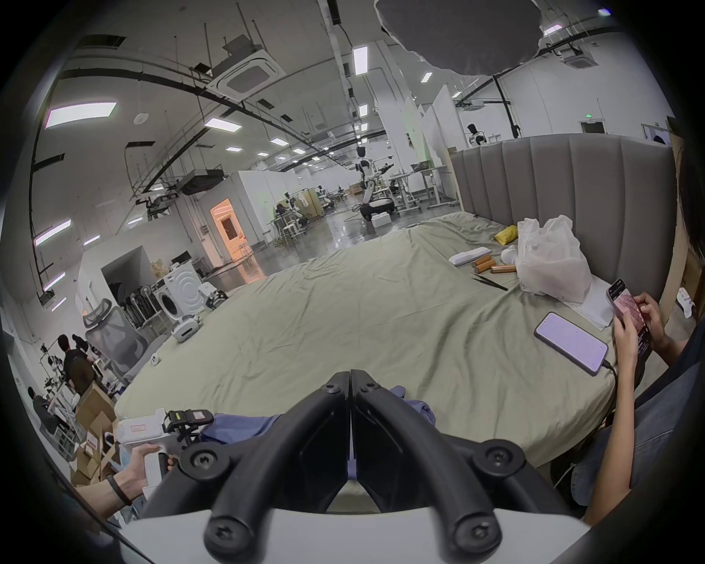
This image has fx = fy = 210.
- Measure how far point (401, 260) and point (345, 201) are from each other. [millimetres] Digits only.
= 6461
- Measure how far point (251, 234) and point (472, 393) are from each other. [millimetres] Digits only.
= 7644
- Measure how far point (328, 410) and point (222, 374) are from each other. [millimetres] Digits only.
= 639
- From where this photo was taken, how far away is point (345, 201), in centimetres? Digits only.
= 667.8
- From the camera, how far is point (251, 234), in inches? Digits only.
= 262.2
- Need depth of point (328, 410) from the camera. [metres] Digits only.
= 0.073
